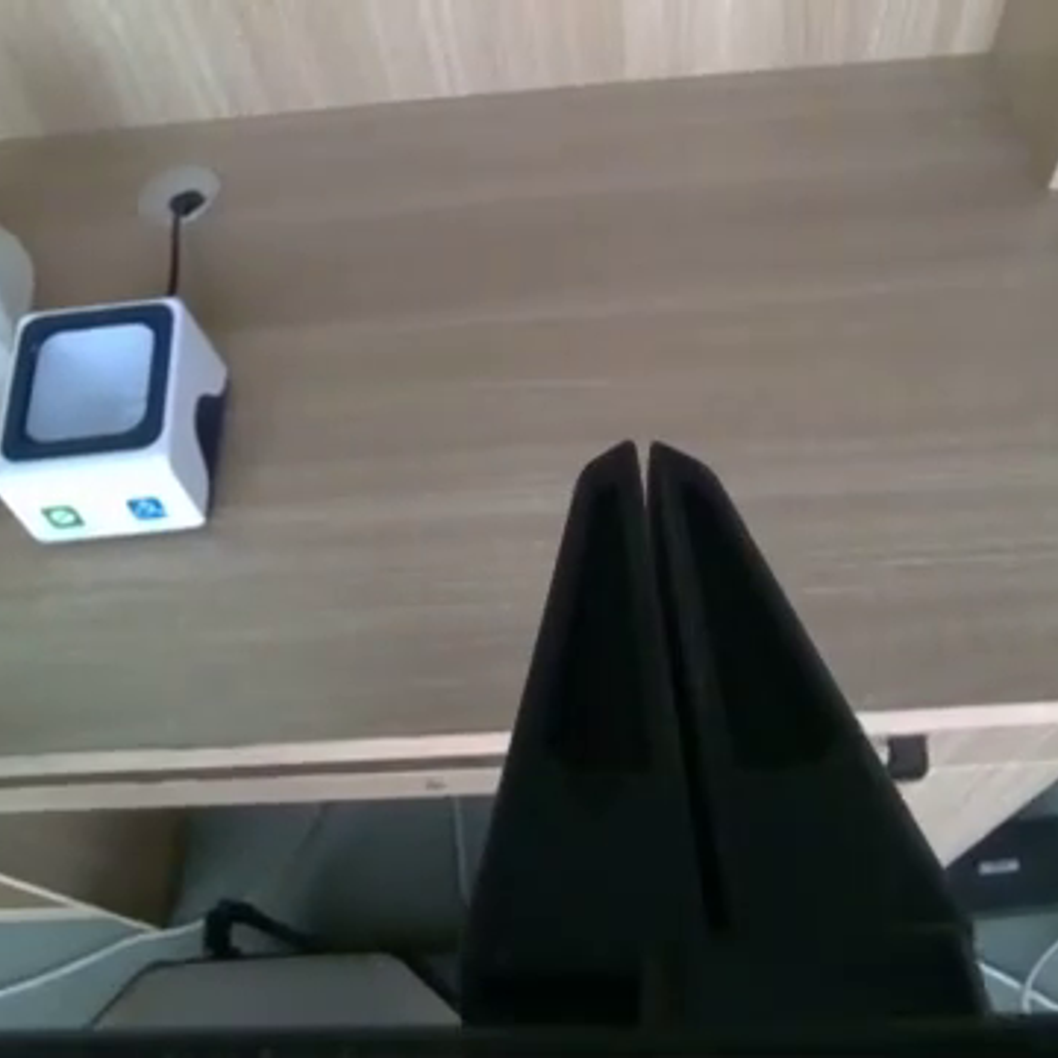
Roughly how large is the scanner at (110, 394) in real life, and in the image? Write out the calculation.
Actual span: about 12.2 cm
Edges: (110, 307), (110, 536)
Span in the image = 536 - 307 = 229 px
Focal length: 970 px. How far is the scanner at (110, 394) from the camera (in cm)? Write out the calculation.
Distance = focal length * actual span / span in the image = 970 * 12.2 / 229 = 51.7 cm
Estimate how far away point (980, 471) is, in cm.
49.3
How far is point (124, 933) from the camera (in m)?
1.097
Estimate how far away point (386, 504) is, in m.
0.515
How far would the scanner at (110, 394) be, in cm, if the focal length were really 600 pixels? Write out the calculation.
Distance = focal length * actual span / span in the image = 600 * 12.2 / 229 = 32.0 cm
